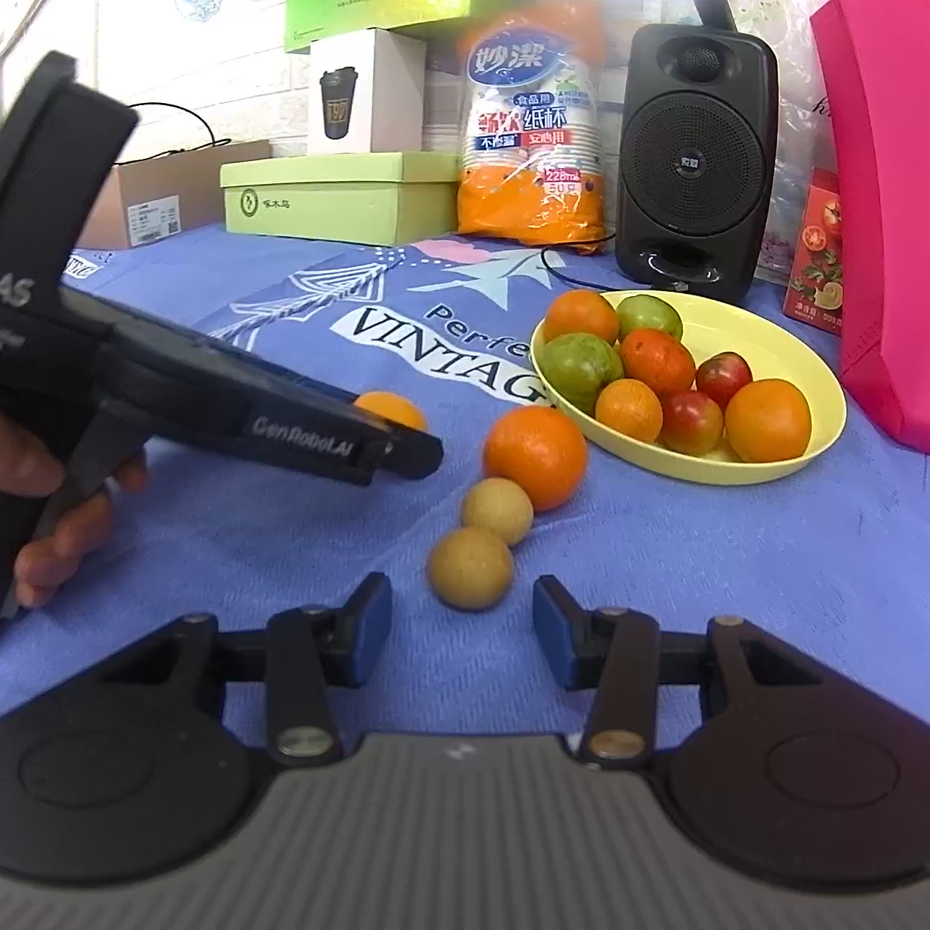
Input: Which is closer: the tan round fruit near x=471, y=563, the big orange near x=534, y=447?
Output: tan round fruit
Input: What's the depth of the yellow bowl in this frame in cm?
Output: 32.7
Input: Check whether the big orange near x=534, y=447 measures more than 4.8 cm from side to side. Answer yes or no.
Output: no
Input: Find the true width of the tan round fruit near x=471, y=563. Use cm.
Output: 2.6
